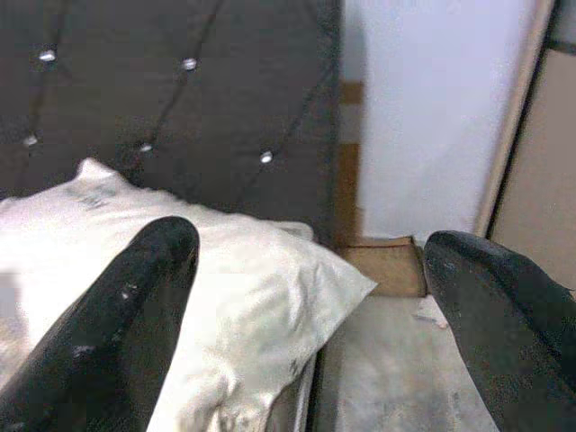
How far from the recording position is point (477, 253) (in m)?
0.082

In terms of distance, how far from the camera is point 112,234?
510 mm

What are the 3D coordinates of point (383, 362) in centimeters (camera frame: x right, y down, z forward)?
(24.3, 38.2, 95.8)

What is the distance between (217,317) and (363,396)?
2.026 feet

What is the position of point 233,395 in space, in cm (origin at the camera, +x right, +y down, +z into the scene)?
(-6.7, 20.8, 42.5)

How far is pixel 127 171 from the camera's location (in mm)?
836

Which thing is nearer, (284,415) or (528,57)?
(284,415)

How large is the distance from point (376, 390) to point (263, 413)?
548 mm

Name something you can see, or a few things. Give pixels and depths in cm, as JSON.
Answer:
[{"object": "white pillow", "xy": [226, 271], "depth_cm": 45.4}]

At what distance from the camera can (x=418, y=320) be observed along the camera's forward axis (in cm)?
107.5

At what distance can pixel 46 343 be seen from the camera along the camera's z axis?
5.8cm

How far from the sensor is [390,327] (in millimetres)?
1059

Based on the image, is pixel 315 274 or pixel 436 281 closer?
pixel 436 281

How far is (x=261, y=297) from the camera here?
0.451 m

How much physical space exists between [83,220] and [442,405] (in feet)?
2.804

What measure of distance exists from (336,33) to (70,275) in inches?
22.07

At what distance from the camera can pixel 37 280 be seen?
487mm

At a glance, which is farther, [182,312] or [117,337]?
[182,312]
